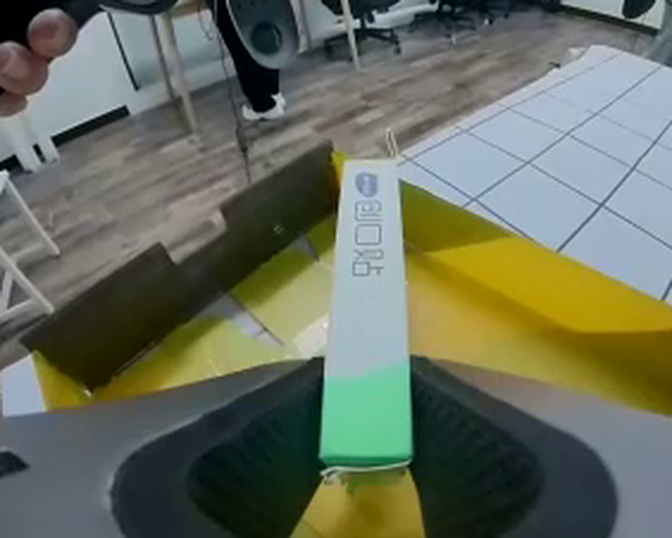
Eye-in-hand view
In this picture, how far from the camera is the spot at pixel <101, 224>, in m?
1.542 metres

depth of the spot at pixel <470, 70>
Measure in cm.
211.8 centimetres

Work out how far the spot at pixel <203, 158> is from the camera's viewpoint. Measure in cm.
179.0 centimetres

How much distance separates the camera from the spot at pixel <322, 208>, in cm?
23.5 centimetres

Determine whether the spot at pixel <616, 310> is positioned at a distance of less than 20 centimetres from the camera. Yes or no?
yes

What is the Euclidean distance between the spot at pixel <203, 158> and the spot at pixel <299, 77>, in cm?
105.4 centimetres

